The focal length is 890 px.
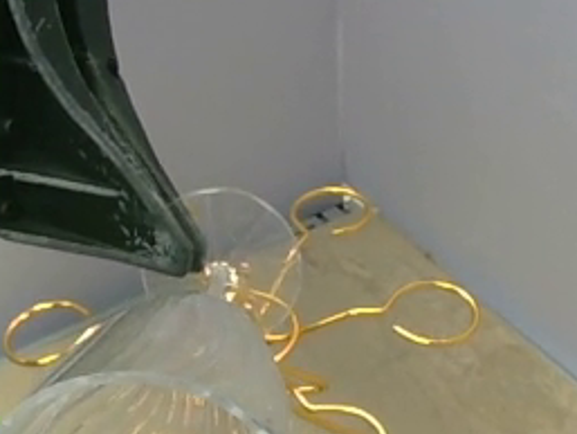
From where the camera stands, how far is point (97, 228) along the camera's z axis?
323 millimetres

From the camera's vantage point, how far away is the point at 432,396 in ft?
2.666

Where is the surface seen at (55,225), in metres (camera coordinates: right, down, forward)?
(-0.085, 0.004, 0.327)

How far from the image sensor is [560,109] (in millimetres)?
745

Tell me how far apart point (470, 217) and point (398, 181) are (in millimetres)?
120

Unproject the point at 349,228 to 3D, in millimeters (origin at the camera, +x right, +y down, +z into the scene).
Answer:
(70, 15, 1025)

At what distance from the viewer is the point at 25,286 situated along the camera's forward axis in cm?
92.8

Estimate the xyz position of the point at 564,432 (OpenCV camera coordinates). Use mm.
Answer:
(248, 192, 767)

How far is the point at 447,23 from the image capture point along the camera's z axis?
833 millimetres

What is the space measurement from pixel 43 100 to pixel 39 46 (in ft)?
0.065

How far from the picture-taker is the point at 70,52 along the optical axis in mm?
317

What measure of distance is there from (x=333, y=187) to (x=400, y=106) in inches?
7.08

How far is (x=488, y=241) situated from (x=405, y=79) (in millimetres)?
184

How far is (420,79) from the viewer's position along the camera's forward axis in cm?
89.9

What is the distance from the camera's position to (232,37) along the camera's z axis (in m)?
0.921

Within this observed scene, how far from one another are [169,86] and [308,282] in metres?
0.247

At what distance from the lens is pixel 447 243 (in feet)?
3.127
